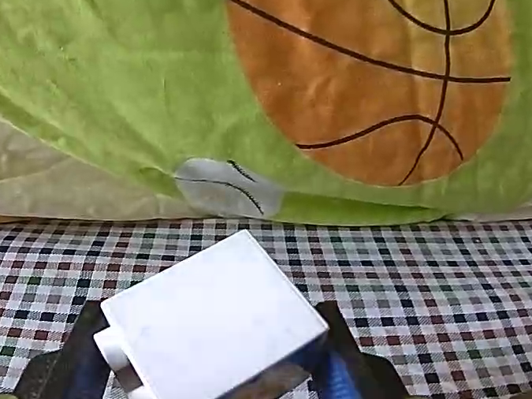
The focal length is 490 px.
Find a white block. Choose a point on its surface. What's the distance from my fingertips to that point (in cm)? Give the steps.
Where the fingertips would meet: at (211, 320), depth ≈ 12.9 cm
White block: at (212, 336), depth ≈ 9.3 cm
Forward = object depth − fingertip depth = 9.3 − 12.9 = -3.6 cm
Right of the fingertips ≈ 0.0 cm
Down from the fingertips ≈ -0.7 cm
Total distance = √(forward² + right² + down²) = √((-3.6)² + 0.0² + (-0.7)²) = 3.7 cm
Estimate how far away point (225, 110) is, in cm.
21.6
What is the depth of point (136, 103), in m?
0.216
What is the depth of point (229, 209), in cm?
27.4
